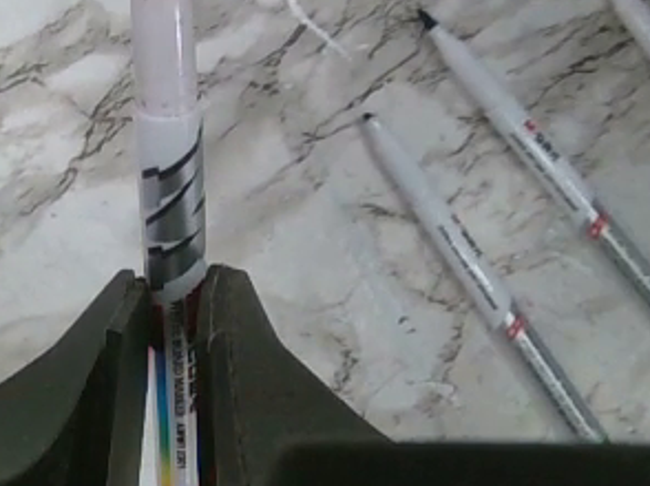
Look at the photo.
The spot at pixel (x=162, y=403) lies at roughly 15 cm from the camera.
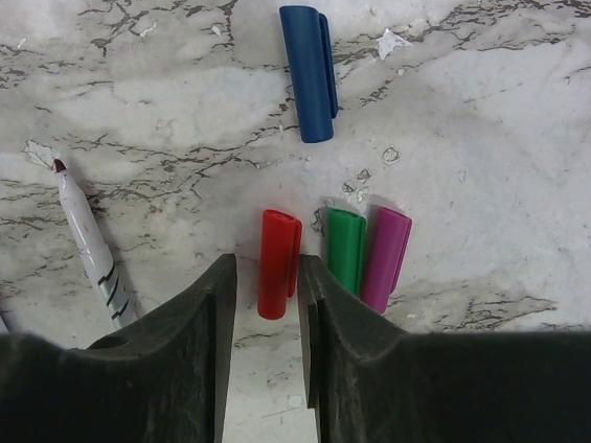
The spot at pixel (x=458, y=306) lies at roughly 17 cm from the camera.
